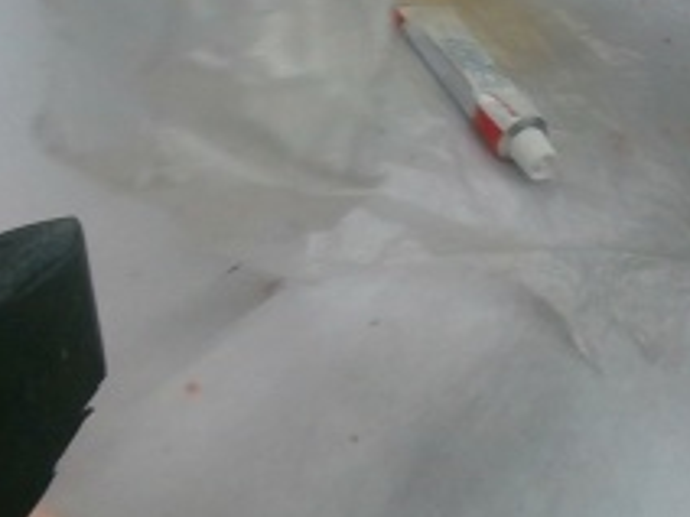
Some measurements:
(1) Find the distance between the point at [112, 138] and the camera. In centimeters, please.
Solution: I'd say 26.9 cm.
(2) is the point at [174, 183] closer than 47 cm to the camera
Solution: Yes
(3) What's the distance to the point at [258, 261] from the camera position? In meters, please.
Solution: The point at [258, 261] sits about 0.238 m away.
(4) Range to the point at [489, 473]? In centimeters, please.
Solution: Somewhere near 19.5 cm.
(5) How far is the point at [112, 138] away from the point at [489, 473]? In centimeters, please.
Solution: It comes to 18.1 cm.
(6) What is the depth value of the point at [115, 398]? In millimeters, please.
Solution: It's roughly 200 mm from the lens.
